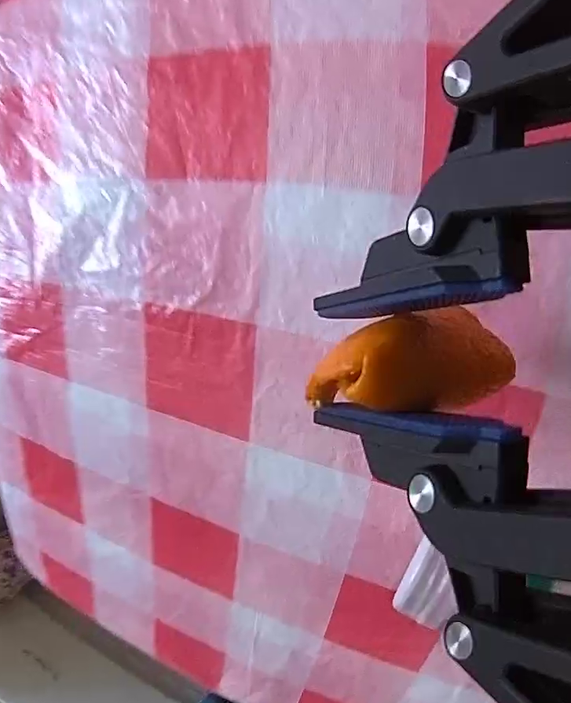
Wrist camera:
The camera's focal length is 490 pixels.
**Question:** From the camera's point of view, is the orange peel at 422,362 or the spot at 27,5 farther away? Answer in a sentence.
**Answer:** Of the spot at 27,5 and the orange peel at 422,362, the one with the larger depth is the spot at 27,5.

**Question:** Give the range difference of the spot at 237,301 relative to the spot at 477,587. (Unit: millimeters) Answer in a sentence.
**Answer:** The depth of the spot at 237,301 exceeds that of the spot at 477,587 by 121 mm.

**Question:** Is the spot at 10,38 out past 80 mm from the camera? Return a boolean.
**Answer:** true

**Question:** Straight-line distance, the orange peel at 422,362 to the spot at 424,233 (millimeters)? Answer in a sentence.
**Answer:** The Euclidean distance from the orange peel at 422,362 to the spot at 424,233 measures 31 mm.

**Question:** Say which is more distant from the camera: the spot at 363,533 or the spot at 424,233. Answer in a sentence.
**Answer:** Depth comparison of the spot at 363,533 and the spot at 424,233: the farther is the spot at 363,533.

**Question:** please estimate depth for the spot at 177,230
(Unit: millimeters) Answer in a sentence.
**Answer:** The depth of the spot at 177,230 is 195 mm.

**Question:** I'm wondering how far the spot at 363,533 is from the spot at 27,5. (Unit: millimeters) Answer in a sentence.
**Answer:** Measured point to point, the spot at 27,5 and the spot at 363,533 are 318 mm apart.

